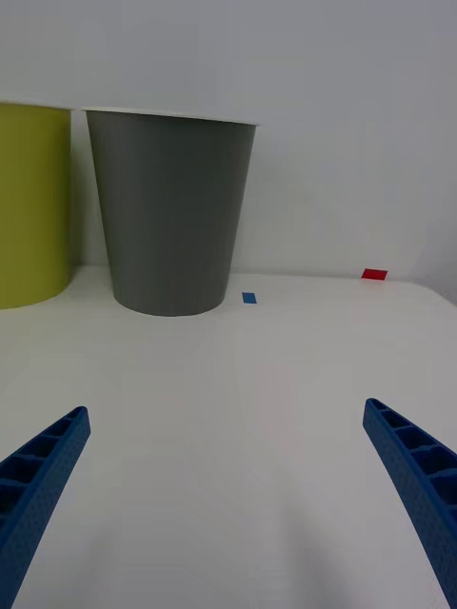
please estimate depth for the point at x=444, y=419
About 33.6 centimeters.

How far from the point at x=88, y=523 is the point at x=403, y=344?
About 39.0 centimeters.

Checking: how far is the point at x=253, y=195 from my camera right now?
About 59.0 centimeters.

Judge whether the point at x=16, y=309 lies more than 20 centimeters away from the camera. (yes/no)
Yes.

